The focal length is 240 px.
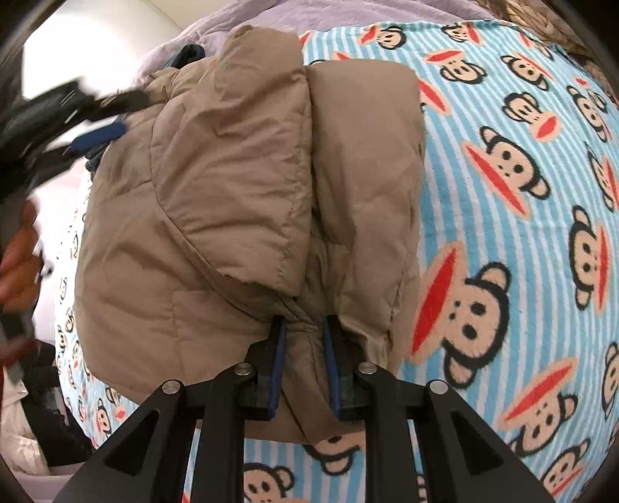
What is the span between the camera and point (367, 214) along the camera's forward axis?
0.274 feet

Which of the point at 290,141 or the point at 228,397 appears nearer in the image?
the point at 228,397

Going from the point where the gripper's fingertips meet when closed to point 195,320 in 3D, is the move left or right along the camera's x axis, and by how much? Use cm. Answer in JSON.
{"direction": "left", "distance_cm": 5.1}

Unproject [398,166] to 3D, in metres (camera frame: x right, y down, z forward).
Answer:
(0.038, -0.038, 0.082)

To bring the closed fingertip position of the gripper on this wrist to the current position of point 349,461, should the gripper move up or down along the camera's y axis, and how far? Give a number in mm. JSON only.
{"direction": "down", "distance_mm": 87}

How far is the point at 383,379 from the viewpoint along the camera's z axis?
0.210 ft

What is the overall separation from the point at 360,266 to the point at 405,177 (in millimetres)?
40

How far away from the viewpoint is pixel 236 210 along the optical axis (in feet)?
0.284

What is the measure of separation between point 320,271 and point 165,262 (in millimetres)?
74

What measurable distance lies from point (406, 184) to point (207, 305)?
0.099 m

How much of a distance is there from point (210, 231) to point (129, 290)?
6.5cm

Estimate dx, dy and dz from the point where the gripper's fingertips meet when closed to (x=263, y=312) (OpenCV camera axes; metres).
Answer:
(-0.018, -0.015, -0.032)

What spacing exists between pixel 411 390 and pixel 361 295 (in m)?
0.040

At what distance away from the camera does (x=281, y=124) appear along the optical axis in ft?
0.283

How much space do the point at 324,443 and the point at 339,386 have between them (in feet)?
0.293

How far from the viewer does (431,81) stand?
0.150 m

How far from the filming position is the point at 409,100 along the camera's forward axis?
0.277 ft

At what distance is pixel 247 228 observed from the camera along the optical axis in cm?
8.7

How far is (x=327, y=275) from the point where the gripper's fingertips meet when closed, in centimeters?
4.5

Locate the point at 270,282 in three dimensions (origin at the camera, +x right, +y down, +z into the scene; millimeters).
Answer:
(-12, 7, 86)

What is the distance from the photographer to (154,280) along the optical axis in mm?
102

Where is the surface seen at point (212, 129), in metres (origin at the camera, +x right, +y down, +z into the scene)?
(-0.042, -0.061, 0.089)

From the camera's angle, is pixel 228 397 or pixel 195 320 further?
pixel 195 320

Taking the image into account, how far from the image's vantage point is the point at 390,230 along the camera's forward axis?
3.26 inches
